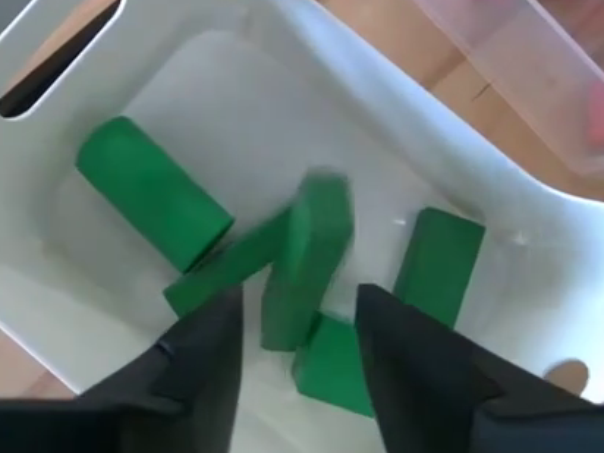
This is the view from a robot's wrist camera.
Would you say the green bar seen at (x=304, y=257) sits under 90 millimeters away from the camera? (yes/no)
no
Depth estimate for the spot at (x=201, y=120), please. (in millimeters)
about 206 millimeters
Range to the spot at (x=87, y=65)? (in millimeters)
about 161 millimeters
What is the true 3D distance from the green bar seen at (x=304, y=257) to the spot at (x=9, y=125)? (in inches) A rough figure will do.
about 4 inches
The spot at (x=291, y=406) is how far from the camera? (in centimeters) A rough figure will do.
about 20 centimeters
